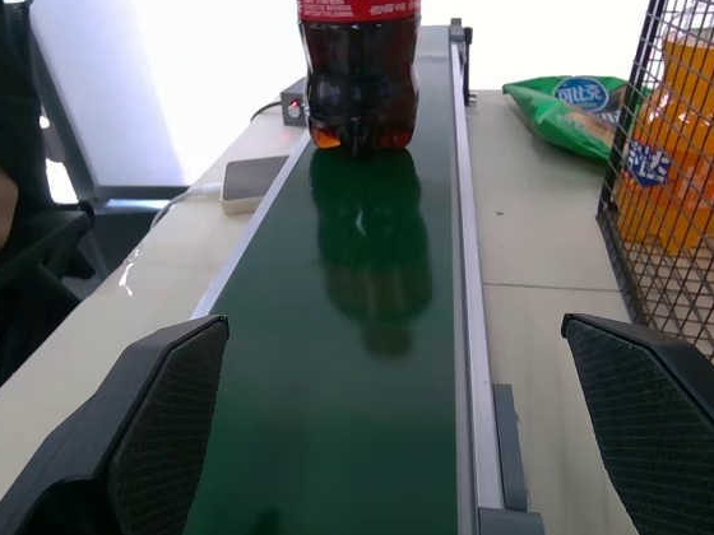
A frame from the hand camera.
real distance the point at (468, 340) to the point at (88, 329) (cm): 23.3
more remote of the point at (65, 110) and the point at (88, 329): point at (65, 110)
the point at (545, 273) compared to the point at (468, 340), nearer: point at (468, 340)
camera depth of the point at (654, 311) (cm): 25.8
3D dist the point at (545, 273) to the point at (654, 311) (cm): 6.1
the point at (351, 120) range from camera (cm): 27.3
